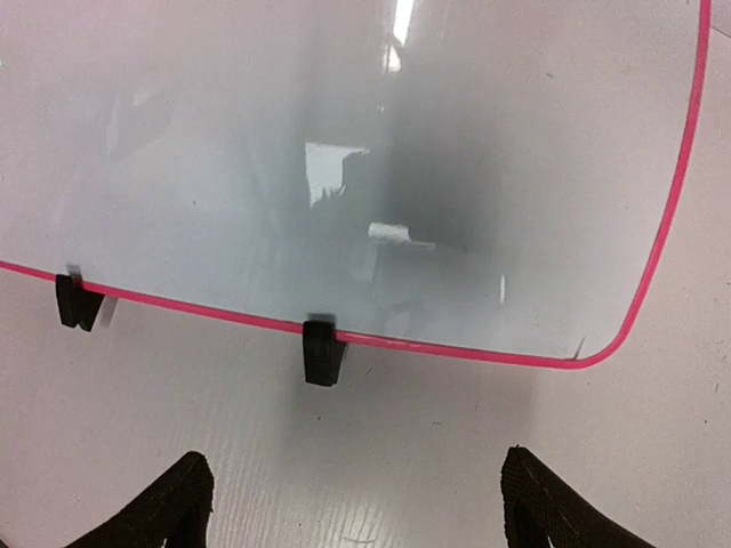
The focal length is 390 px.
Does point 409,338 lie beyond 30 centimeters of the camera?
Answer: No
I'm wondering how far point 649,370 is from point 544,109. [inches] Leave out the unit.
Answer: 6.7
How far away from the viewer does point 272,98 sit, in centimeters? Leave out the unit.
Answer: 13.5
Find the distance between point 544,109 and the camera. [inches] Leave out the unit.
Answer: 4.7
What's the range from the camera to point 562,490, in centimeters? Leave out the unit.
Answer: 6.9
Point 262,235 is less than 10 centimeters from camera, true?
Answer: No
